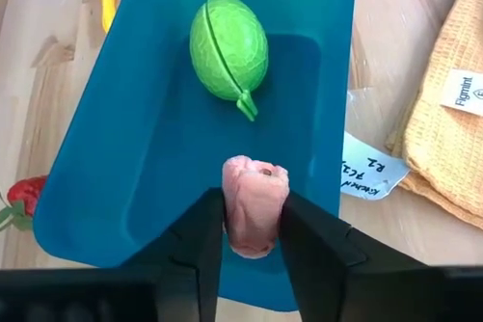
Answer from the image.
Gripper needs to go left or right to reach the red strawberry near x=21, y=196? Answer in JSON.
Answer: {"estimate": "left"}
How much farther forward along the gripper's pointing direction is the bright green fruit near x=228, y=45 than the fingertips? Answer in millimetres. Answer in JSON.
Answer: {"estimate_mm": 92}
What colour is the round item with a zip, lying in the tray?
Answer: Bright green
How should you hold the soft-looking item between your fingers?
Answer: Gently, without squashing it
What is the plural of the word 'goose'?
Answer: Geese
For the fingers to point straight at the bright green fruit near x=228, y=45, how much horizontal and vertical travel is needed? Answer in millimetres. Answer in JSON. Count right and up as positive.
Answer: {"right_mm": -10, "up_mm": 47}
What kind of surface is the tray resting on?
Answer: It is resting on a pale wooden surface.
